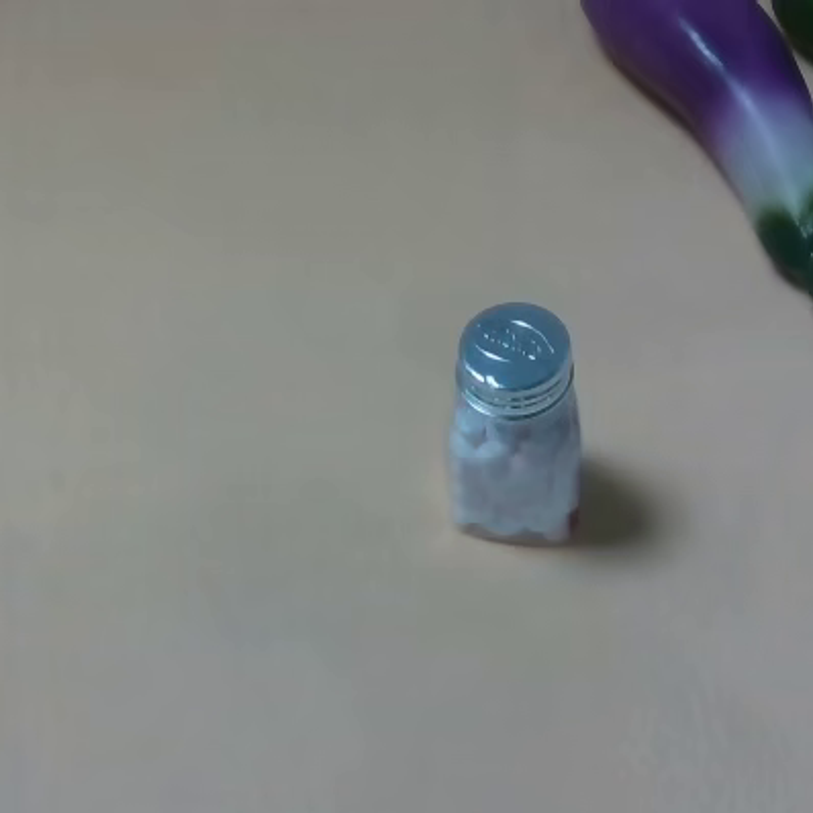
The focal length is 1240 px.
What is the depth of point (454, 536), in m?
0.40
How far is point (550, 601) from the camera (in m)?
0.39
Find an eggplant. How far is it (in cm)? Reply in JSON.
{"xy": [715, 62], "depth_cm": 45.4}
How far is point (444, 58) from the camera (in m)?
0.52
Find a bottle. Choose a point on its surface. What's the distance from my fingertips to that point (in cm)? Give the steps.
Where the fingertips would meet: pixel (396, 799), depth ~ 12.4 cm
Bottle: pixel (517, 440), depth ~ 34.5 cm
Forward = object depth - fingertip depth = 34.5 - 12.4 = 22.1 cm
Right of the fingertips ~ 4.0 cm
Down from the fingertips ~ -4.6 cm
Total distance = sqrt(forward**2 + right**2 + down**2) = sqrt(22.1**2 + 4.0**2 + (-4.6)**2) = 22.9 cm
